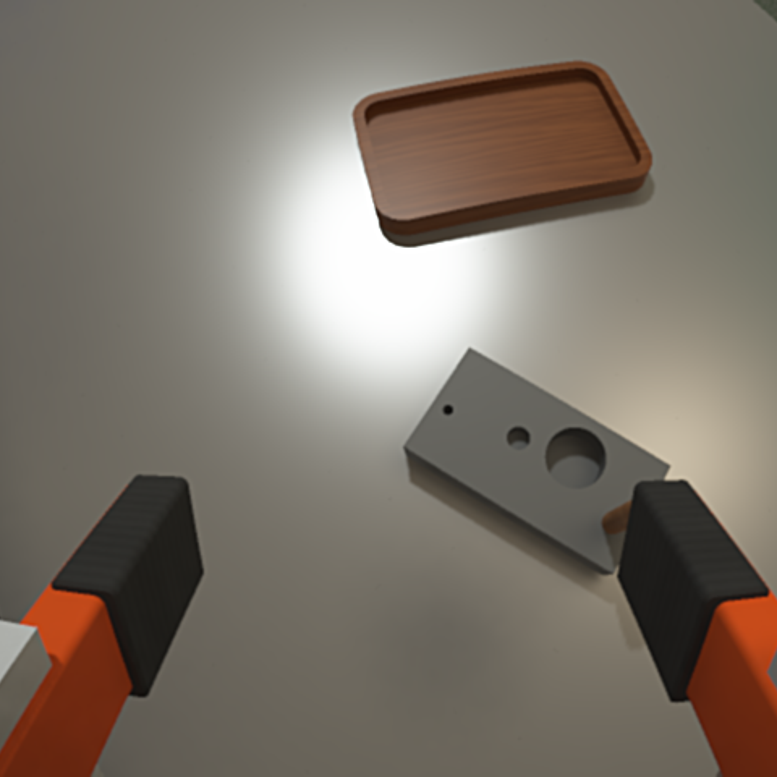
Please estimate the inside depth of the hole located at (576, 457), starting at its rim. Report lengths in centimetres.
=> 2 centimetres
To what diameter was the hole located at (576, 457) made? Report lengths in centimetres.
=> 3 centimetres
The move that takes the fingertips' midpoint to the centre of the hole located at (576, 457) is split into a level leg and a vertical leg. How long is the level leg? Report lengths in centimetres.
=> 9 centimetres
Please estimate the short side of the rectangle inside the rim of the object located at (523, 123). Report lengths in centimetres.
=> 10 centimetres
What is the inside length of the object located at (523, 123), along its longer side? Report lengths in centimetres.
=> 18 centimetres
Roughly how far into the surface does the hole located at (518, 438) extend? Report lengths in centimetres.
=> 1 centimetre
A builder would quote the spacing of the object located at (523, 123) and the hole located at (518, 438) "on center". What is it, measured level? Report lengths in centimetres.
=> 21 centimetres
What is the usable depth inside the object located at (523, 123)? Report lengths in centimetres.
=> 1 centimetre
